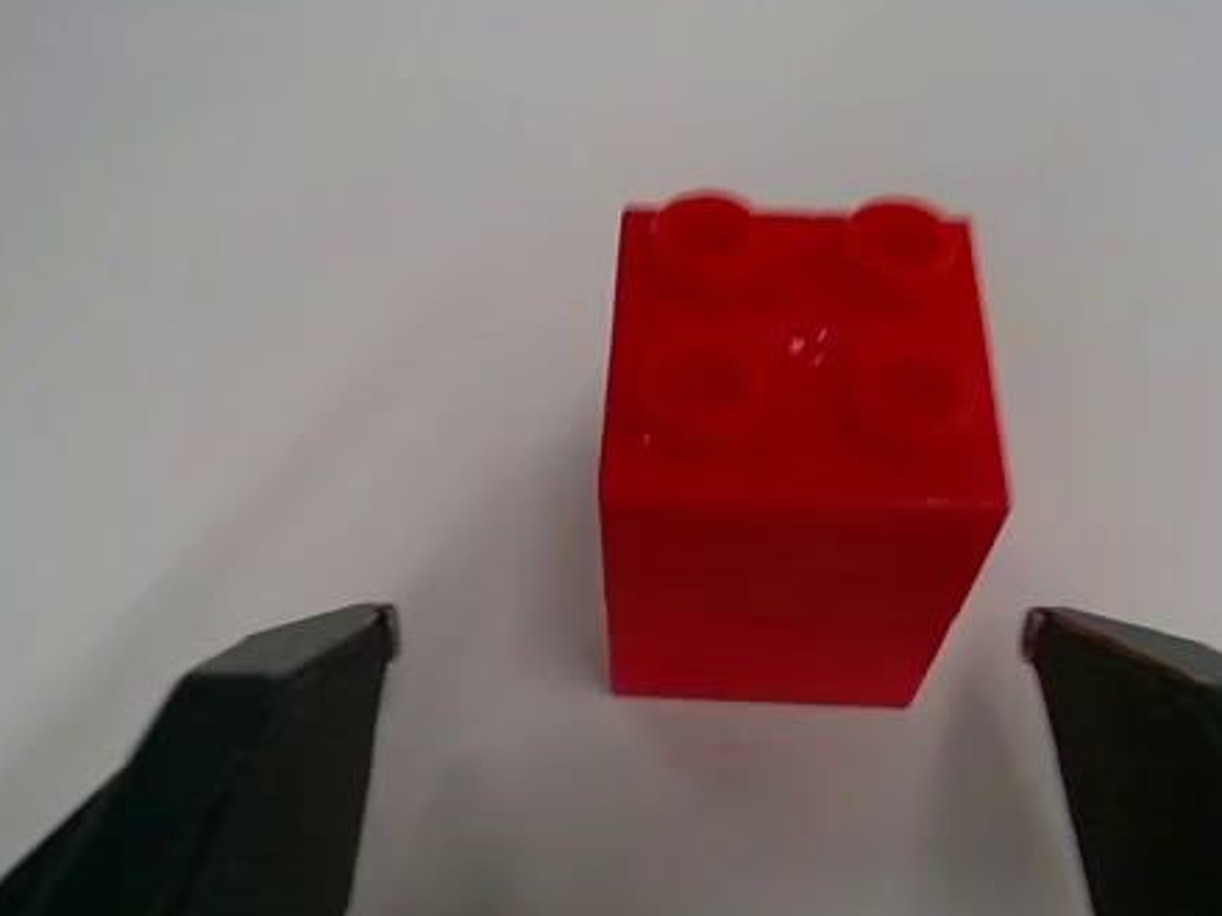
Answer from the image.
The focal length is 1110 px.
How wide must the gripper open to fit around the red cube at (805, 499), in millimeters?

The red cube at (805, 499) has a width of 32 mm.

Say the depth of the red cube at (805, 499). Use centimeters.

In this image, the depth of the red cube at (805, 499) is roughly 8.8 cm.

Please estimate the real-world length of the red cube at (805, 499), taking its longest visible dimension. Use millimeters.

The maximum extent of the red cube at (805, 499) is roughly 47 mm.

